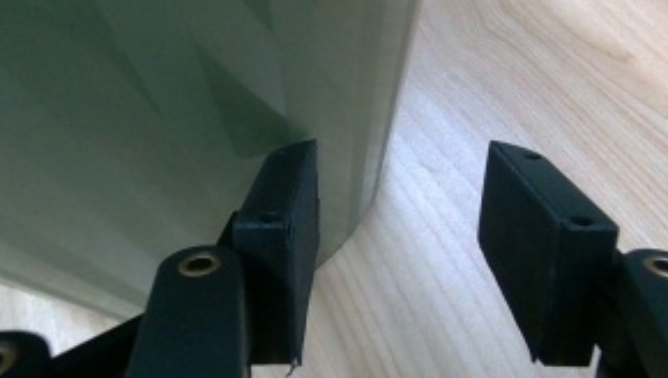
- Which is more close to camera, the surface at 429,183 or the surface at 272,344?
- The surface at 272,344.
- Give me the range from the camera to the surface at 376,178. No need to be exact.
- 18 cm.
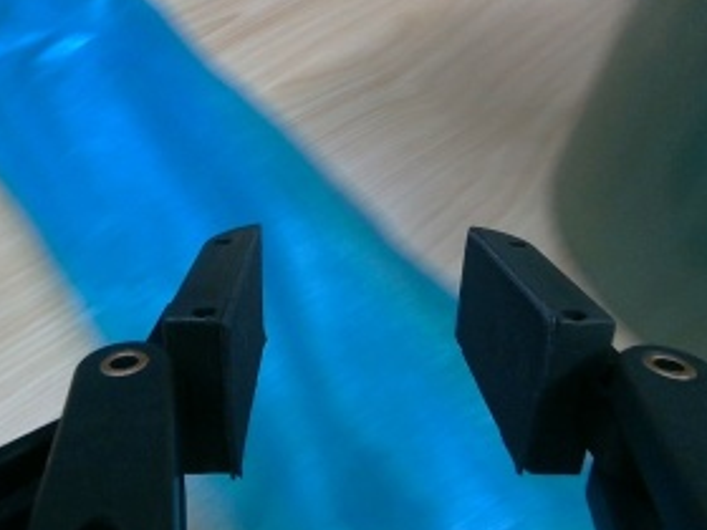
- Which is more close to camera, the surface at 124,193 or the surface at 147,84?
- The surface at 124,193.
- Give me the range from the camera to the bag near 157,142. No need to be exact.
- 23 cm.
